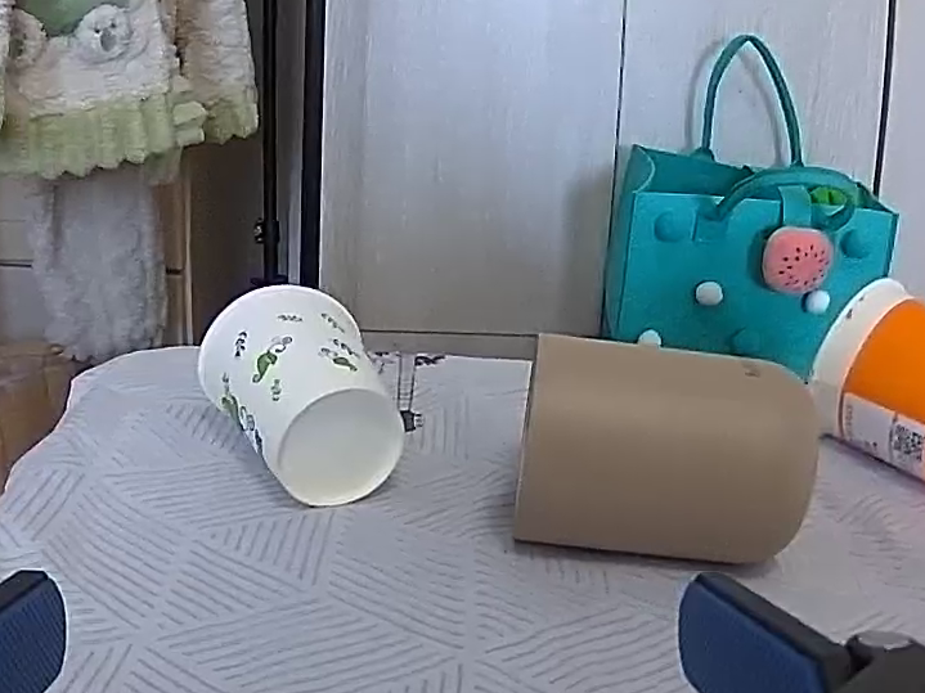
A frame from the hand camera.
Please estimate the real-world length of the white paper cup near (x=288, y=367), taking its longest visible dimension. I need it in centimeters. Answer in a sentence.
Taking its longest dimension, the white paper cup near (x=288, y=367) measures about 9.7 cm.

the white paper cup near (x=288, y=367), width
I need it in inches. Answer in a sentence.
A grasp on the white paper cup near (x=288, y=367) requires a jaw opening of about 2.3 in.

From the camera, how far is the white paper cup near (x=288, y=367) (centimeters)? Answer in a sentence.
Looking through the camera, the white paper cup near (x=288, y=367) is about 36.2 cm away.

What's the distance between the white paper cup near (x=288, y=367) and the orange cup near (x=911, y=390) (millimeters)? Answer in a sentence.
From the white paper cup near (x=288, y=367) to the orange cup near (x=911, y=390) it is 272 mm.

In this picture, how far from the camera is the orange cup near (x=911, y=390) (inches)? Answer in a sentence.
Looking through the camera, the orange cup near (x=911, y=390) is about 14.8 in away.

